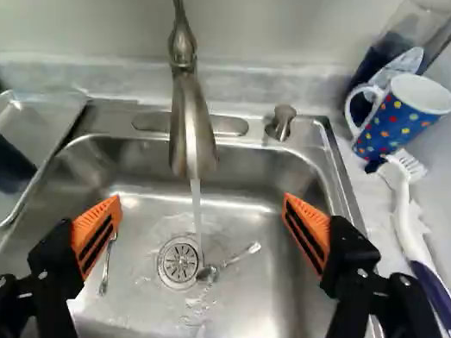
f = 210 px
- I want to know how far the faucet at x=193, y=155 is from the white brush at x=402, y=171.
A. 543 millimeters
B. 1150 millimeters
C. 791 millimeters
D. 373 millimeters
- D.
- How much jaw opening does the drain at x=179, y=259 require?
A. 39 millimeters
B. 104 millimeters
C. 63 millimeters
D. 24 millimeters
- B.
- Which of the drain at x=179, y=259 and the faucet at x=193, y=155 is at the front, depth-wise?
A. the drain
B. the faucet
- B.
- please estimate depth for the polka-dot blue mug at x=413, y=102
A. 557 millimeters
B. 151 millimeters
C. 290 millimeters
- C.
